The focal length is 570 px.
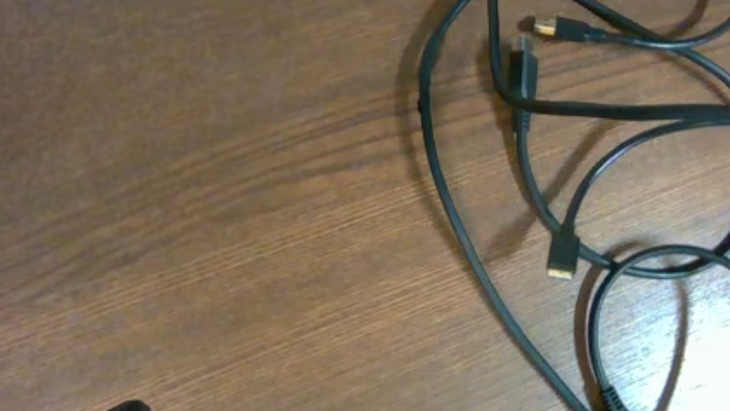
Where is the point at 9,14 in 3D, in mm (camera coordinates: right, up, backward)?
(-168, 90, -298)

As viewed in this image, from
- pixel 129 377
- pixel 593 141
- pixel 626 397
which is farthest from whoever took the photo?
pixel 593 141

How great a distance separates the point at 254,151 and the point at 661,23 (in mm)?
260

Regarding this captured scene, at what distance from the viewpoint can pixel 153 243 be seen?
28.4 cm

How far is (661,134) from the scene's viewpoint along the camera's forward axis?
12.73 inches

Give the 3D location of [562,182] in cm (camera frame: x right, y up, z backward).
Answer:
(11.3, 1.3, -31.2)

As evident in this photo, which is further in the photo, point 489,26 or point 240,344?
point 489,26

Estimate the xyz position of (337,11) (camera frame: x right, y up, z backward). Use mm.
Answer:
(-14, 105, -316)

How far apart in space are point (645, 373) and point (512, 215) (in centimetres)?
11.9

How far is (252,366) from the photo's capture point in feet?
0.912

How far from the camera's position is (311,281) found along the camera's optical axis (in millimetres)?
288

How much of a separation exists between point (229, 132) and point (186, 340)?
104 mm

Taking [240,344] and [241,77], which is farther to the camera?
[241,77]

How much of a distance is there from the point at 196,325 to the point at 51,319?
0.063 metres

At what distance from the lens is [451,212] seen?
29.7cm

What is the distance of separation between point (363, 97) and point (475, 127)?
0.064 meters

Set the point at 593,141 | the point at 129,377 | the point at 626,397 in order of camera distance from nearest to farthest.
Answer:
the point at 129,377 → the point at 626,397 → the point at 593,141

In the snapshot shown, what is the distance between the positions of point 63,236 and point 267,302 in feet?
0.321

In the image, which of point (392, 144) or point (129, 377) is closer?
point (129, 377)

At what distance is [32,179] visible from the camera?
0.284m

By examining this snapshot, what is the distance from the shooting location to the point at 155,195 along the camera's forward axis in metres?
0.288

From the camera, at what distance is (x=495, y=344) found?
0.292m

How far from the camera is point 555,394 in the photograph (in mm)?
290
